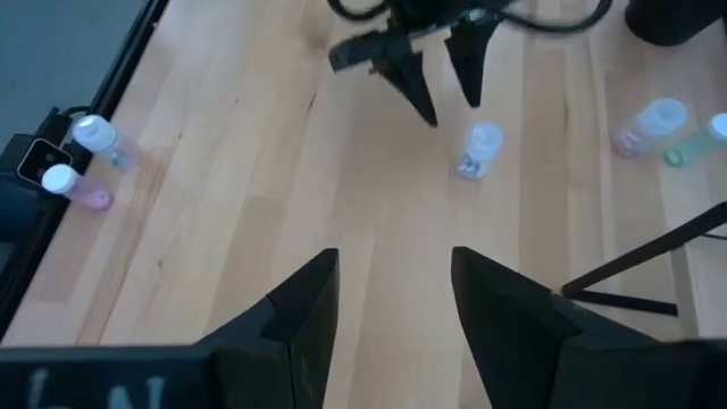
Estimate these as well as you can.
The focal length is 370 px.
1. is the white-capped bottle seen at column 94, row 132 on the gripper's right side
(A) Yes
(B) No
B
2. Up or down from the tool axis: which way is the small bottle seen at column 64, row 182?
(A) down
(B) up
A
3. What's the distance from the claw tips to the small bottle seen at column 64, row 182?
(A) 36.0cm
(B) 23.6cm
A
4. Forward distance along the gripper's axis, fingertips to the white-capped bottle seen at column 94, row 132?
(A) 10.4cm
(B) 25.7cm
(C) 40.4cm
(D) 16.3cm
B
